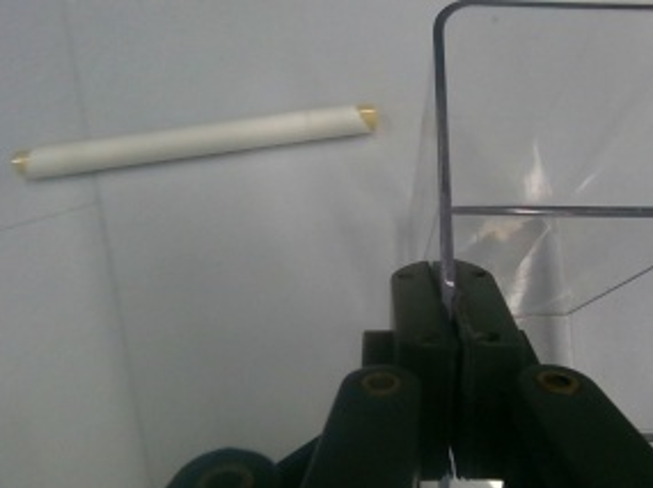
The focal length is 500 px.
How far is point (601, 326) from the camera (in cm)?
18.9
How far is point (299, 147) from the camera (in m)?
0.21
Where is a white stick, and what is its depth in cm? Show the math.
Location: (79, 156)
Edges: (15, 166), (373, 117)
Apparent span = √((373 − 15)² + (166 − 117)²) = 361 px
Actual span ≈ 14.4 cm
Depth = focal length × actual span ÷ apparent span = 500 × 14.4 ÷ 361 = 19.9 cm
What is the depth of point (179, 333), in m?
0.19
